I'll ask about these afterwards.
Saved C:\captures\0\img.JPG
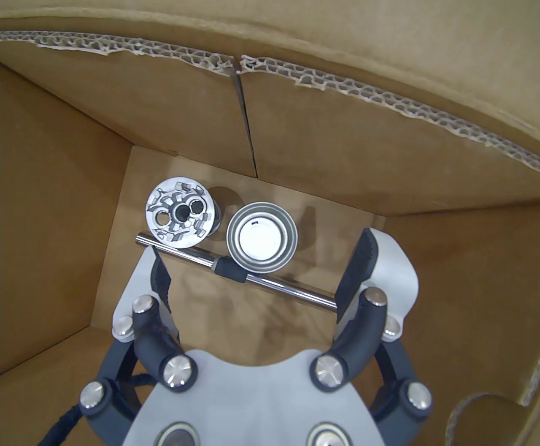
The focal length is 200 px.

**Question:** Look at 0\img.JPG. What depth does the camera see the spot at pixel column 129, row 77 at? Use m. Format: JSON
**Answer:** {"result_m": 0.089}

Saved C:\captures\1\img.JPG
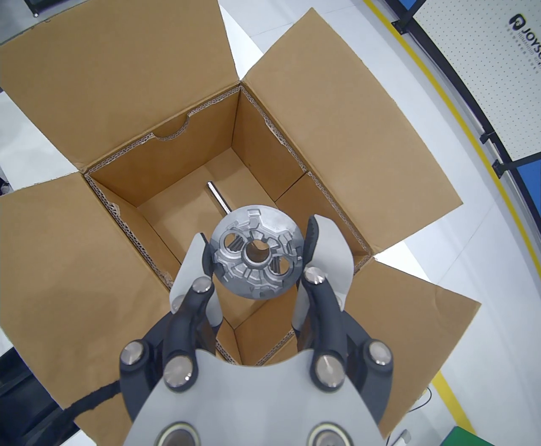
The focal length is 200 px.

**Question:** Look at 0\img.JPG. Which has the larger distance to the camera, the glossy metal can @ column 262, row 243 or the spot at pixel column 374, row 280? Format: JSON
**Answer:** {"result": "glossy metal can @ column 262, row 243"}

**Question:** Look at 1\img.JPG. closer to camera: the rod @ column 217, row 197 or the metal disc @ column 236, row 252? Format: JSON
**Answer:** {"result": "metal disc"}

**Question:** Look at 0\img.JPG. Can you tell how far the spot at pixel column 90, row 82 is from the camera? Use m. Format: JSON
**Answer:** {"result_m": 0.102}

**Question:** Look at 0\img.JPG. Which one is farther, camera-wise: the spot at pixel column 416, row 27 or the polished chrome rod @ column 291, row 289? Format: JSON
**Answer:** {"result": "polished chrome rod @ column 291, row 289"}

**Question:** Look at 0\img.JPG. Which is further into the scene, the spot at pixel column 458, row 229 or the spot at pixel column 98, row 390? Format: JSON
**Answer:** {"result": "spot at pixel column 458, row 229"}

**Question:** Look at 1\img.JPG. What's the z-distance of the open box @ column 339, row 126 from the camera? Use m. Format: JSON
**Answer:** {"result_m": 0.251}

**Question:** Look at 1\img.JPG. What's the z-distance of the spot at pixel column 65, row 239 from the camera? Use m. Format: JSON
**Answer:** {"result_m": 0.191}

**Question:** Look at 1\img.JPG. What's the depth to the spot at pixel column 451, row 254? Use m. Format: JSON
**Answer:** {"result_m": 1.297}

